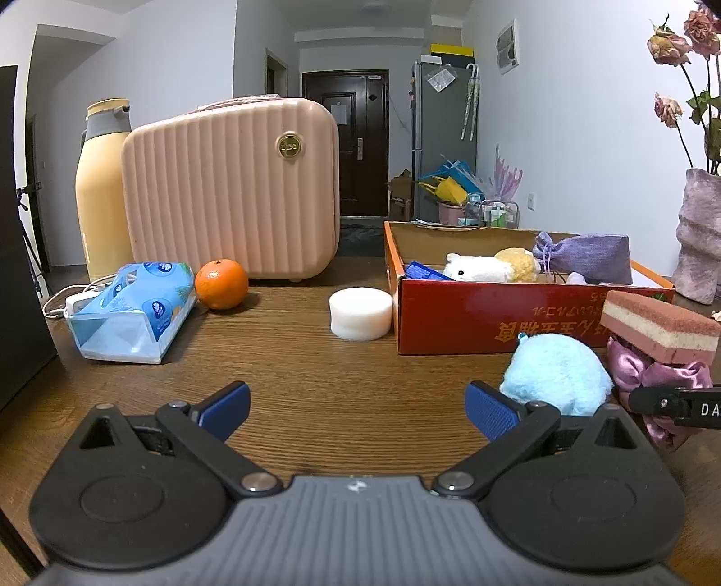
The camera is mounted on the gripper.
**Question:** From this vantage point, how far off is the spot at pixel (257, 76)? (Unit: centimeters) Roughly is fine.
**Answer:** 255 cm

**Question:** Depth estimate for the spot at pixel (460, 54), please. (Unit: centimeters) Roughly is fine.
**Answer:** 234 cm

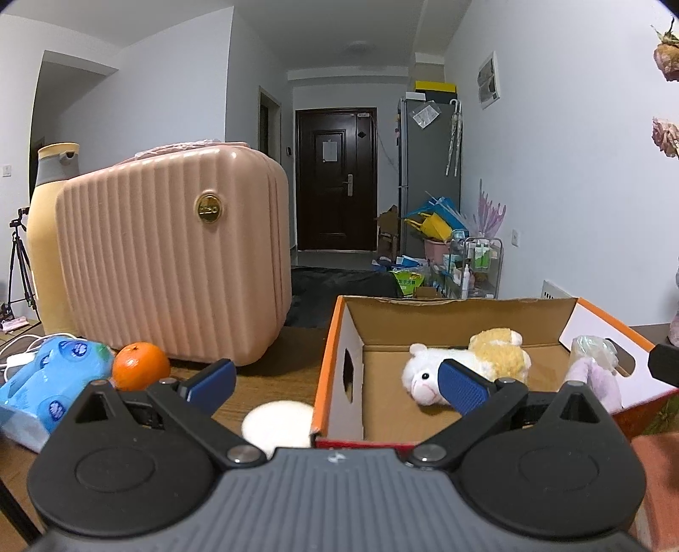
**Question:** From this vantage point, how far off is the spot at pixel (239, 127)? (Unit: centimeters) Roughly is fine.
**Answer:** 252 cm

**Question:** Depth estimate for the spot at pixel (256, 421), please. (Unit: centimeters) Roughly is fine.
**Answer:** 21 cm

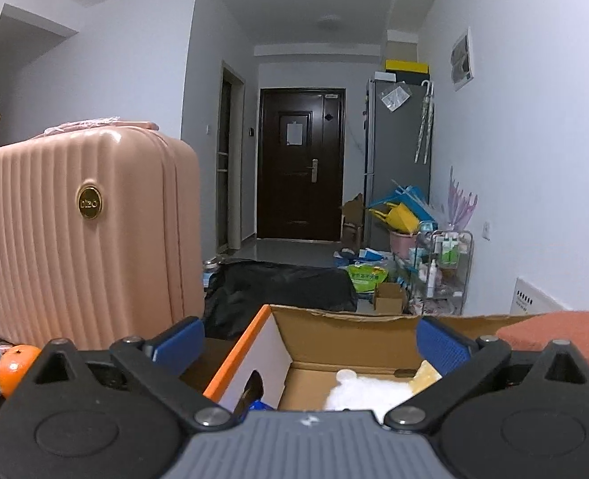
**Question:** From this vantage point, how far off is the spot at pixel (509, 65)? (Unit: centimeters) Roughly is fine.
**Answer:** 116 cm

**Question:** Depth estimate for the spot at pixel (406, 210), please. (Unit: centimeters) Roughly is fine.
**Answer:** 239 cm

